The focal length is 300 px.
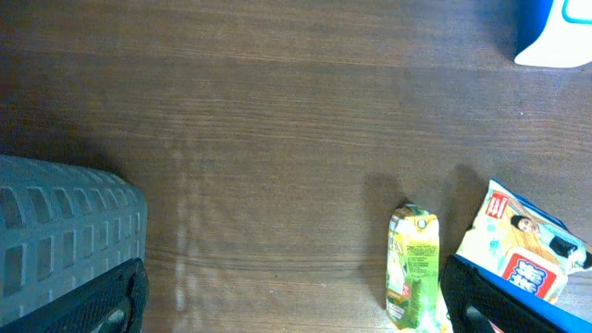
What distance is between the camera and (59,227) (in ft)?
0.703

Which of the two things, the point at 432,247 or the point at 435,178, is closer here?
the point at 432,247

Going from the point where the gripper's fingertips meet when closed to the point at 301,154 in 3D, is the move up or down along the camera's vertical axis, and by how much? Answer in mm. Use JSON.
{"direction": "up", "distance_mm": 50}

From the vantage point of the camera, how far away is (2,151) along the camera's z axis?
1.263 ft

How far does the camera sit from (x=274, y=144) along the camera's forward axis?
388 mm

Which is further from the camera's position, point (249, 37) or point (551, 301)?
point (249, 37)

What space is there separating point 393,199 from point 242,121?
21.9cm

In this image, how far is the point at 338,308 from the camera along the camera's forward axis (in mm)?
382

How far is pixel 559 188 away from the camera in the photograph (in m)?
0.387

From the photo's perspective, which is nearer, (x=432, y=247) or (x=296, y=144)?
(x=432, y=247)

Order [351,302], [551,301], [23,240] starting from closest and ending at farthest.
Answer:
1. [23,240]
2. [551,301]
3. [351,302]

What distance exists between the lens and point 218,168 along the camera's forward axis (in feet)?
1.269

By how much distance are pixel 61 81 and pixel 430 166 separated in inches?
19.43

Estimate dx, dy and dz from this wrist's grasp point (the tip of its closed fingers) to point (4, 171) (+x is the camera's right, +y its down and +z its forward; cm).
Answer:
(-18.7, -3.1, 9.5)

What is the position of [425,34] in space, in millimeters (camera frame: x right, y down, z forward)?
(169, -175, 392)

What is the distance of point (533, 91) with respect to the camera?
391 millimetres

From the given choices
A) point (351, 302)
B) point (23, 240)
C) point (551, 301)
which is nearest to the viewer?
point (23, 240)

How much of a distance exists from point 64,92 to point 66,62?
0.128ft

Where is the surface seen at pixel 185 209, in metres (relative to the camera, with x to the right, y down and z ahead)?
(-0.144, 0.054, 0.385)

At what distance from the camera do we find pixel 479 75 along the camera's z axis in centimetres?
39.1

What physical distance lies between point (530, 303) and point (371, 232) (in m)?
0.327

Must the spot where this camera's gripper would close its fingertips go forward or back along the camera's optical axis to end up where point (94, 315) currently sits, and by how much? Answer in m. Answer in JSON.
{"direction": "back", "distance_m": 0.021}

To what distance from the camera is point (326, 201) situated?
1.267ft

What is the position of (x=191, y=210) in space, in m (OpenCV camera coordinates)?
(-0.137, 0.055, 0.385)

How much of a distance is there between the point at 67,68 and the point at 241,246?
0.326m

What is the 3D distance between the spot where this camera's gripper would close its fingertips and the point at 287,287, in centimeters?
31.2

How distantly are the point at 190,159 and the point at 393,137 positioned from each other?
0.867 ft
